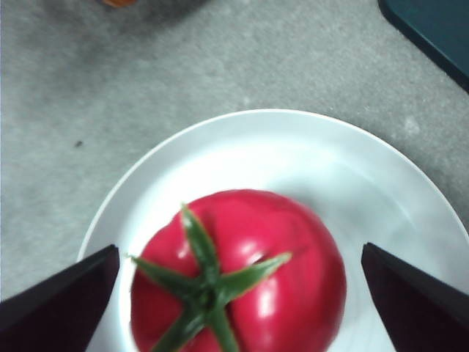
(1) Which is closer to the end-of-arm tool, the white plate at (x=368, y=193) or the tomato at (x=292, y=309)?
[A] the tomato
[B] the white plate
Solution: [A]
